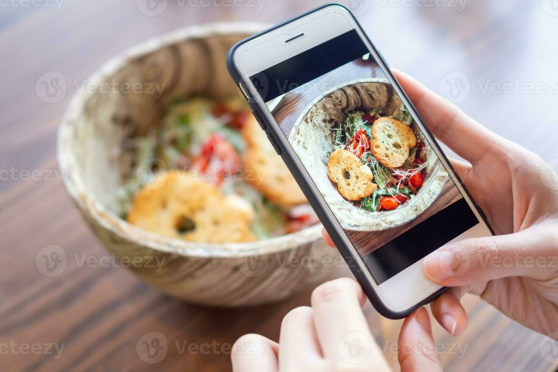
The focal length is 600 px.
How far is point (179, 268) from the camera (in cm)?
29.5
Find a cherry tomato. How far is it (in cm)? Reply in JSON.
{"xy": [217, 158], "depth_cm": 41.6}
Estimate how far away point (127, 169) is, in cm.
41.9
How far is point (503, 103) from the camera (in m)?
0.443
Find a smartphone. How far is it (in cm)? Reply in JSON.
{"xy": [356, 152], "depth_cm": 28.9}
